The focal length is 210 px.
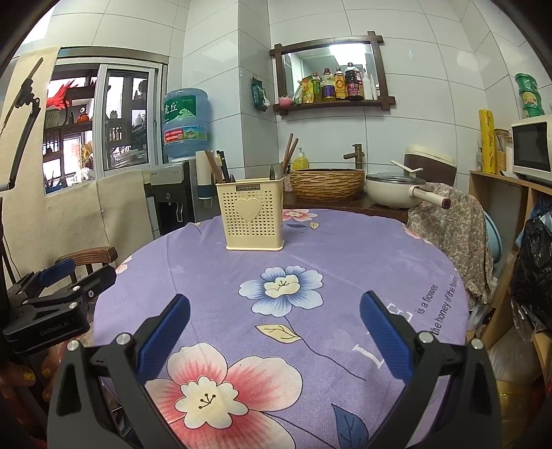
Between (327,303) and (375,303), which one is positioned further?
(327,303)

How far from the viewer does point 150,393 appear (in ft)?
0.45

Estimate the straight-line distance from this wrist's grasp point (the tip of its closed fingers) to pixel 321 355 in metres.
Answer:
0.12

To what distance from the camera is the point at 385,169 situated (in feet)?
3.61

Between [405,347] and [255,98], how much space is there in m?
1.27

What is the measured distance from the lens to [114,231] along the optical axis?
879 millimetres

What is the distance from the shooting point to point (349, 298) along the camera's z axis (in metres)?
0.28

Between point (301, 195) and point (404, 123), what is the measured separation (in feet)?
2.58

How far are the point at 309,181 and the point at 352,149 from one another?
49.0cm

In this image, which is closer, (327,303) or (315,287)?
(327,303)

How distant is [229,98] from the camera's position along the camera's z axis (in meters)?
0.97

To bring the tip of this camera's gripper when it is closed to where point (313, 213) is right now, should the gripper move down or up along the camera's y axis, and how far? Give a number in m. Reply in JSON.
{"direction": "up", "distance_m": 0.111}

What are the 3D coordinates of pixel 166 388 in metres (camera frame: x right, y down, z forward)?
(-0.108, 0.153, 0.148)

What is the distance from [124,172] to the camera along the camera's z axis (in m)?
0.90

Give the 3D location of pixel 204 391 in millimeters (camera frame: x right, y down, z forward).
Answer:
(-68, 149, 152)

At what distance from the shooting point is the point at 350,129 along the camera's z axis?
3.668ft

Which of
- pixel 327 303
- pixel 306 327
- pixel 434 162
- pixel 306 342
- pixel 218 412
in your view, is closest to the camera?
pixel 218 412

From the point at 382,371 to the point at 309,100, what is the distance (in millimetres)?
1318

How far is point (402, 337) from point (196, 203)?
1.06 meters

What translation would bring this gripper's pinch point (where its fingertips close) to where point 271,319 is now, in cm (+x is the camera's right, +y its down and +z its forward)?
(-0.7, 7.2, 12.6)

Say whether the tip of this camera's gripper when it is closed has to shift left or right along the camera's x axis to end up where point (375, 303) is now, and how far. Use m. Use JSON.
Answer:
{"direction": "right", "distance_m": 0.049}

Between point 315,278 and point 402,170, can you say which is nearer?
point 315,278

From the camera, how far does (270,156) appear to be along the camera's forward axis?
1.30 metres

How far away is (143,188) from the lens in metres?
1.02

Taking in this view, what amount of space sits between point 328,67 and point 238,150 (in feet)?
2.74

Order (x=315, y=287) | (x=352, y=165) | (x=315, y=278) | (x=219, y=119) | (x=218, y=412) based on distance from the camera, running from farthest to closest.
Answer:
1. (x=352, y=165)
2. (x=219, y=119)
3. (x=315, y=278)
4. (x=315, y=287)
5. (x=218, y=412)

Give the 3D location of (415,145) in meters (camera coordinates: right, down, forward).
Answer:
(0.707, -0.446, 0.832)
